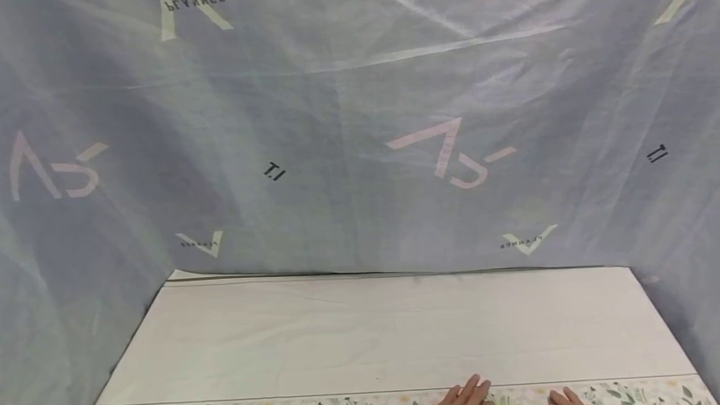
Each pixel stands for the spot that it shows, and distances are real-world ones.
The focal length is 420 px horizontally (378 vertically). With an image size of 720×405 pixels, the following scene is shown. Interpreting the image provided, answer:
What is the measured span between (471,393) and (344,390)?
0.704 feet

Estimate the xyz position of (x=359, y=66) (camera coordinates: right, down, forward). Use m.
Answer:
(0.000, -0.189, 0.525)

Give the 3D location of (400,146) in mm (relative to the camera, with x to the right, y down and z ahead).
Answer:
(61, -92, 614)

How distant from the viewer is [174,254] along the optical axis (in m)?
0.885

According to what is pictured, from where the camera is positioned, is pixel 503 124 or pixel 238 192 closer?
pixel 503 124

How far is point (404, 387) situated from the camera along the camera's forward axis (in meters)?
0.687

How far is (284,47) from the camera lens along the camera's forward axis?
0.521m

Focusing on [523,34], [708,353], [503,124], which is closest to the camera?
[523,34]

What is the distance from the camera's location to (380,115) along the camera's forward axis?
22.97 inches

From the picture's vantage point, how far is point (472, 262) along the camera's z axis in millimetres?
825

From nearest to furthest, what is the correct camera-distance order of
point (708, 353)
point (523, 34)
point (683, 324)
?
point (523, 34), point (708, 353), point (683, 324)

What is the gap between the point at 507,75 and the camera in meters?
0.524

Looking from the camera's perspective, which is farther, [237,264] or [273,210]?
[237,264]

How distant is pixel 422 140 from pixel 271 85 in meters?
0.221

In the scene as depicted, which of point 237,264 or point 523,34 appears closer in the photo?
point 523,34

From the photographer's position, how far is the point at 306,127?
0.609 meters

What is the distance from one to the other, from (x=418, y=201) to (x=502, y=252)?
0.246m

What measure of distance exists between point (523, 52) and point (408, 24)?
148 mm

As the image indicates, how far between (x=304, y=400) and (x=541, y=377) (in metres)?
0.400

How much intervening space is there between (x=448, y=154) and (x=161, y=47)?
0.409 meters

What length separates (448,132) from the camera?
59.0 centimetres

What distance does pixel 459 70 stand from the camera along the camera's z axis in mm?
525

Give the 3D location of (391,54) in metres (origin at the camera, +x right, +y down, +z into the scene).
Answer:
(0.040, -0.203, 0.515)
